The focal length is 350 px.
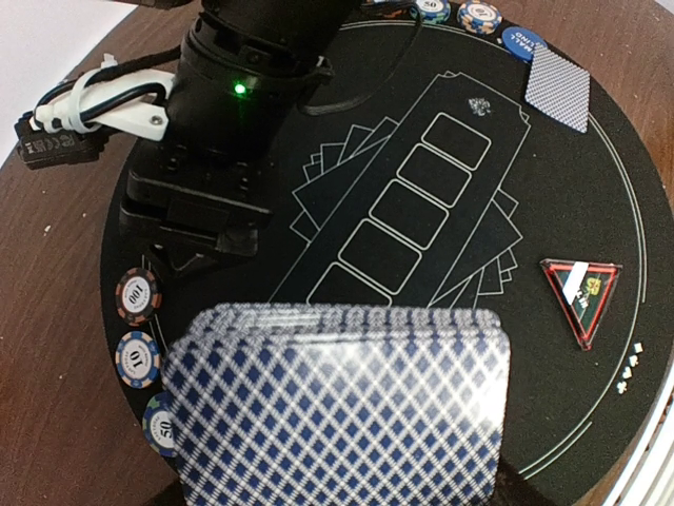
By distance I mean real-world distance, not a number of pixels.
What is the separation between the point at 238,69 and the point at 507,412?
0.23 metres

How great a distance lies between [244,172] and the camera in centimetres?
14.9

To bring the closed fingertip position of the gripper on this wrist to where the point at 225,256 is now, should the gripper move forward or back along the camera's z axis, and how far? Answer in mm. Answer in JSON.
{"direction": "forward", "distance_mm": 66}

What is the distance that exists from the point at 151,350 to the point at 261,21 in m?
0.21

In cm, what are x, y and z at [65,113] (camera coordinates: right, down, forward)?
(-12.4, -6.6, 11.3)

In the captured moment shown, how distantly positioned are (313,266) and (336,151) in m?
0.09

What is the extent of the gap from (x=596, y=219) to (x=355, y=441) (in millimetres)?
258

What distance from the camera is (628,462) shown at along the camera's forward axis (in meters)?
0.18

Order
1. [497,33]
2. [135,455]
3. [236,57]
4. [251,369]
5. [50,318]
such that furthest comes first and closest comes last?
[497,33] > [50,318] > [135,455] > [236,57] > [251,369]

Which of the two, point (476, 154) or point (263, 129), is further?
point (476, 154)

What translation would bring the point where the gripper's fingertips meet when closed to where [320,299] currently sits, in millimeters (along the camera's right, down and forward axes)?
(-17, -30, 130)

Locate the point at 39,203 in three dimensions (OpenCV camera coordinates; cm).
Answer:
(-31.5, -6.1, 26.7)

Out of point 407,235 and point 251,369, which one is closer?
point 251,369

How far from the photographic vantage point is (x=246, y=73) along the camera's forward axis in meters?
0.11

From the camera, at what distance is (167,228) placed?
13.7 cm

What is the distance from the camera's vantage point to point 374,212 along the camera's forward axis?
23.4 centimetres

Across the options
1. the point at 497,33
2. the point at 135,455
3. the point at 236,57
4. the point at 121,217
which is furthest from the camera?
the point at 497,33

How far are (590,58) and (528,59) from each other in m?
0.09

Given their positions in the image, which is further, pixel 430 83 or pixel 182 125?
pixel 430 83

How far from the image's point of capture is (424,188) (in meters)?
0.24

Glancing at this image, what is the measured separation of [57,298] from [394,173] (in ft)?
1.00

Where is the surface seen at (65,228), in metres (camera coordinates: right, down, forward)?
(-0.259, -0.033, 0.256)

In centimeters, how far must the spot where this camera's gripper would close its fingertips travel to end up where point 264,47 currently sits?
13.2

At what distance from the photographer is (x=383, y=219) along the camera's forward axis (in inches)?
9.16

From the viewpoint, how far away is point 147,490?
201mm

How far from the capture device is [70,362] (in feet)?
0.74

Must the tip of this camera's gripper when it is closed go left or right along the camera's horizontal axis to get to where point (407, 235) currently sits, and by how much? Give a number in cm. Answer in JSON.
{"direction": "right", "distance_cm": 3.9}
